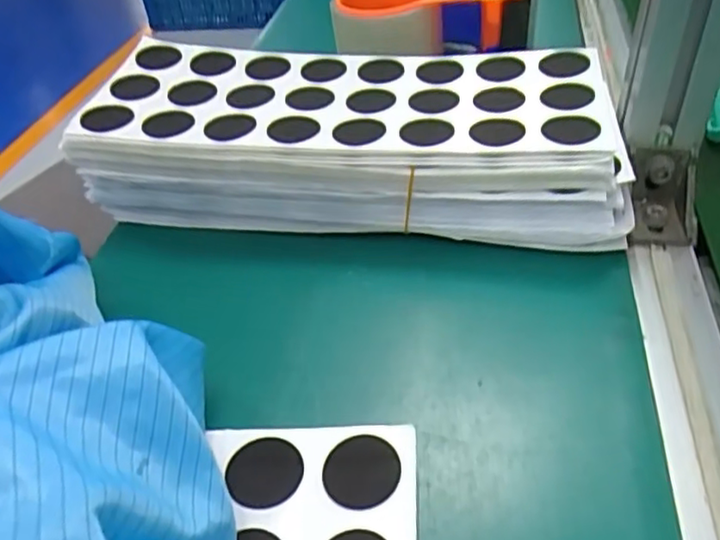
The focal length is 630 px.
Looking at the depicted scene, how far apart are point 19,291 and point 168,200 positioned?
14.4cm

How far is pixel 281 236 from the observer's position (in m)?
0.37

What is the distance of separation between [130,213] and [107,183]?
0.95 inches

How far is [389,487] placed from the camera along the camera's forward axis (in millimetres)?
234

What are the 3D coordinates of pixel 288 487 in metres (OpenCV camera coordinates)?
(-0.027, 0.083, 0.239)

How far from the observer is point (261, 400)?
0.984 feet

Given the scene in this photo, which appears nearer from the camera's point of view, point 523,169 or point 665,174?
point 523,169

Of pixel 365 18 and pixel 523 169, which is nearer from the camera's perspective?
pixel 523 169

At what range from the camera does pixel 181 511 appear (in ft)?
0.63

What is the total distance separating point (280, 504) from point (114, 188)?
225mm

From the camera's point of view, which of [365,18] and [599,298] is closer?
[599,298]

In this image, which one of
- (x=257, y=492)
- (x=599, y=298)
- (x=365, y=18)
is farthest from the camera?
(x=365, y=18)

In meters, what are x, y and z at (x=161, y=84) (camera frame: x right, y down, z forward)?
(-0.124, -0.116, 0.402)

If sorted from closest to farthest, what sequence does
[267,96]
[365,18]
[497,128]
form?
[497,128] < [267,96] < [365,18]

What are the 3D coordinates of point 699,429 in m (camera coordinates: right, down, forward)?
(0.143, 0.067, 0.261)

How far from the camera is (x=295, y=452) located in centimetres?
24.9

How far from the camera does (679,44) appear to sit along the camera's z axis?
33.0cm

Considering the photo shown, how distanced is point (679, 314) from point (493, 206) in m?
0.11

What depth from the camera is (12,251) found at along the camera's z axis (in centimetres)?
25.9

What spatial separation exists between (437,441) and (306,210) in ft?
0.52

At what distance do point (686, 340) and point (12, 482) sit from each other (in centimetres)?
28.0

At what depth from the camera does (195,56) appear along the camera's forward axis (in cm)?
42.5

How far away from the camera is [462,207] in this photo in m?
0.34
